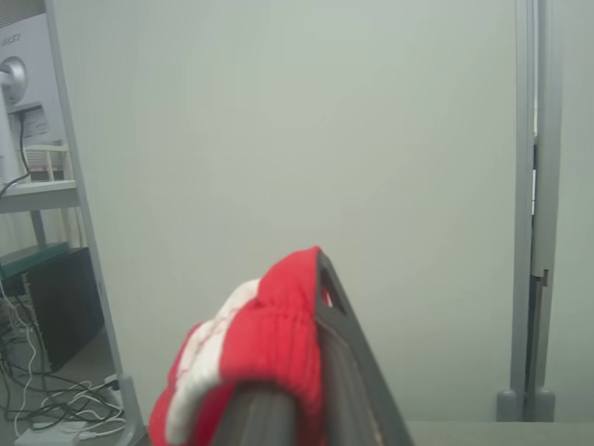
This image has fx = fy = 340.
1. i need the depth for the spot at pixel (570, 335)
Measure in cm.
62.8 centimeters
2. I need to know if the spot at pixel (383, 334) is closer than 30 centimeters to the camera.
Nope
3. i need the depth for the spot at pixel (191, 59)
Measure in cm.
72.8 centimeters
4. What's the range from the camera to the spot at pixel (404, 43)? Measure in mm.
619 millimeters
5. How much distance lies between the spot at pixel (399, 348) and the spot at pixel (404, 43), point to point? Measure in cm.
61.1 centimeters
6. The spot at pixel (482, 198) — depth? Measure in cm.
62.6 centimeters
